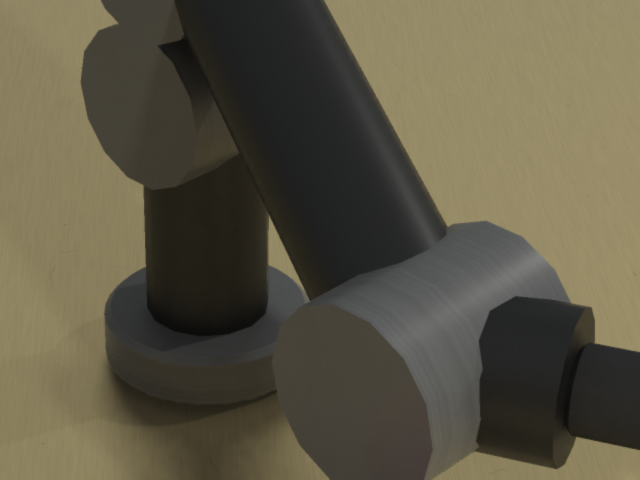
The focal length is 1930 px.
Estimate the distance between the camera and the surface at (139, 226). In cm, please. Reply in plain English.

That's 134.3 cm.

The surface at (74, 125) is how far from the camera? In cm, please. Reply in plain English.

Estimated at 147.5 cm.

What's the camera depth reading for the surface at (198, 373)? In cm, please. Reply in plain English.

Close to 114.2 cm.

